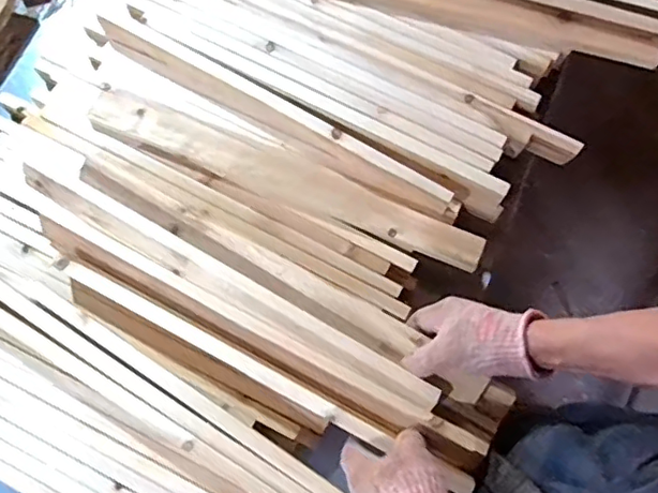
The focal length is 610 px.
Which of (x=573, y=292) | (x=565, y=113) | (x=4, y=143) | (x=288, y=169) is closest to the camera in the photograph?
(x=288, y=169)

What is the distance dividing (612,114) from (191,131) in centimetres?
127.7

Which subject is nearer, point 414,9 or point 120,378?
point 120,378

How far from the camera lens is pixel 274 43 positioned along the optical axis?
738mm

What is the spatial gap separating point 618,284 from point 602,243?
4.18 inches

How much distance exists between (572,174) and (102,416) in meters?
1.290

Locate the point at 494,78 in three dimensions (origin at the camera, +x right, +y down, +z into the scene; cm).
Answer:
(19.8, -20.1, 72.7)

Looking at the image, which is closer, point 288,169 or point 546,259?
point 288,169

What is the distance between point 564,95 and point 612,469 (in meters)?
1.357

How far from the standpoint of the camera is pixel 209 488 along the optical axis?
2.049 ft

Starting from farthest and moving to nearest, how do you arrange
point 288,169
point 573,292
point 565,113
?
1. point 565,113
2. point 573,292
3. point 288,169

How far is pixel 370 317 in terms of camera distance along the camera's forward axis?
627 millimetres

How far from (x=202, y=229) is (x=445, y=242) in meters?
0.271

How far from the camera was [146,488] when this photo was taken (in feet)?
2.044

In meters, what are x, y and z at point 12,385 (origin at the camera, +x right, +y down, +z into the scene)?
(-0.339, 0.149, 0.651)

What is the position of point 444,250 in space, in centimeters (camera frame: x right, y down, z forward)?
(13.1, 0.4, 68.8)

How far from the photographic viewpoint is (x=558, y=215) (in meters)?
1.498

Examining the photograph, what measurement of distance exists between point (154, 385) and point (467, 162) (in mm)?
419

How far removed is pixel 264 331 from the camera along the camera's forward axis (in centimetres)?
62.1

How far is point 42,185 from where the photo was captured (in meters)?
0.660

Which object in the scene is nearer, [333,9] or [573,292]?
[333,9]

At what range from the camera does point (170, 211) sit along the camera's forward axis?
66.0 cm

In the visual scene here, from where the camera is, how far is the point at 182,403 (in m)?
0.617
